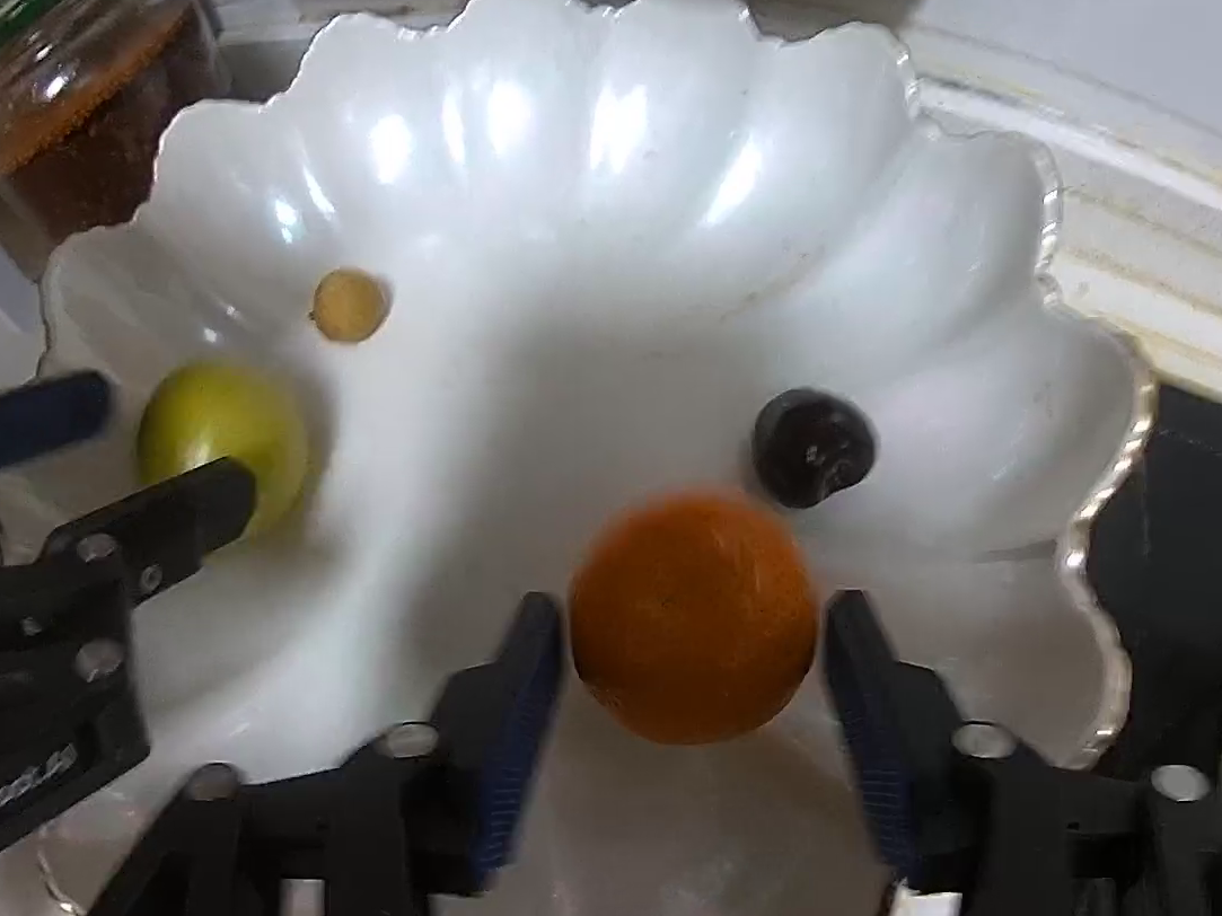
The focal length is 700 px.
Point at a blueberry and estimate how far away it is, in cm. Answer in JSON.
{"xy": [810, 441], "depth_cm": 15.3}
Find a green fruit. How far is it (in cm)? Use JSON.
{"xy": [209, 411], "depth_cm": 13.0}
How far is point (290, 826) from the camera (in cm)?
6.0
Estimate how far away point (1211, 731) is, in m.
0.134
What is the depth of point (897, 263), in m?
0.177
